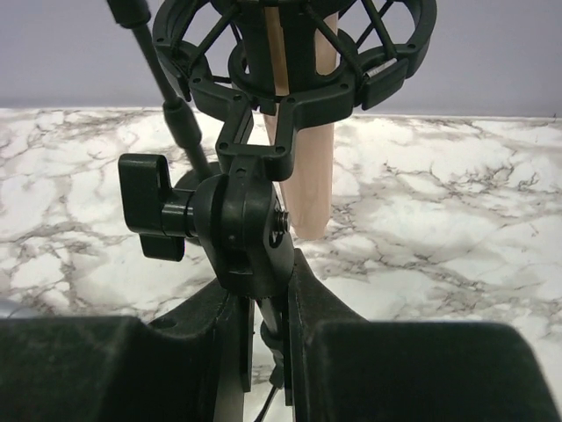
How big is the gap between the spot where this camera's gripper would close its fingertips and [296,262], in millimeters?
30

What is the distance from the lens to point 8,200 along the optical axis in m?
0.429

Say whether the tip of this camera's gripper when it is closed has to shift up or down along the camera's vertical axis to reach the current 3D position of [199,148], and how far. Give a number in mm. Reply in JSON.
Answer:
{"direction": "up", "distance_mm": 79}

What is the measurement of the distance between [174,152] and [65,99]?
21.5 cm

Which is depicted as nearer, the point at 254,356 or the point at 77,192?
the point at 254,356

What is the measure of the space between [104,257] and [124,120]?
21.4 cm

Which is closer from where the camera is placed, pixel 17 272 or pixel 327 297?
pixel 327 297

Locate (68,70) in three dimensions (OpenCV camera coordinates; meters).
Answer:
(-0.295, -0.194, 0.466)

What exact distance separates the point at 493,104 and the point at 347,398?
0.509 m

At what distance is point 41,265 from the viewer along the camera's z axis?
37.9 cm

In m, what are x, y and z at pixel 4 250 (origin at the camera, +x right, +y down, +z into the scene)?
(-0.322, 0.043, 0.393)

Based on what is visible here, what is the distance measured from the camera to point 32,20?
40.9 cm

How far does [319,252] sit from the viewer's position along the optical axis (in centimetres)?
36.4

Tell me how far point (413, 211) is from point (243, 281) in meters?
0.326

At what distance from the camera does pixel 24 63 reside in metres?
0.463

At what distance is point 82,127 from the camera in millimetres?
490

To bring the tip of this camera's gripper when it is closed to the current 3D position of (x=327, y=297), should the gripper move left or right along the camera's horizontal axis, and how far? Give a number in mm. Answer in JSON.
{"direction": "right", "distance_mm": 18}

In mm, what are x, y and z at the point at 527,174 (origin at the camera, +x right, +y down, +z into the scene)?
(282, -44, 394)

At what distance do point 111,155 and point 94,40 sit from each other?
0.463 ft

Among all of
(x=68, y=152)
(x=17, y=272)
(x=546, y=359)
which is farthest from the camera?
(x=68, y=152)

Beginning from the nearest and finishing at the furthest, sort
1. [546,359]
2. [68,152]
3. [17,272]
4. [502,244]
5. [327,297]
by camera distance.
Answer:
[327,297] → [546,359] → [502,244] → [17,272] → [68,152]

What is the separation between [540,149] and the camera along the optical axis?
0.412m

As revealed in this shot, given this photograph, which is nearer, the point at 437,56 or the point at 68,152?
the point at 437,56

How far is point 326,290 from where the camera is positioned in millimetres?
96

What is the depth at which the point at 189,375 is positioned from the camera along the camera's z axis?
0.051m

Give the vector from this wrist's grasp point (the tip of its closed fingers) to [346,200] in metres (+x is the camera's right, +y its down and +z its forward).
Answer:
(0.078, -0.034, 0.245)

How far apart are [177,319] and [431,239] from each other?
13.30 inches
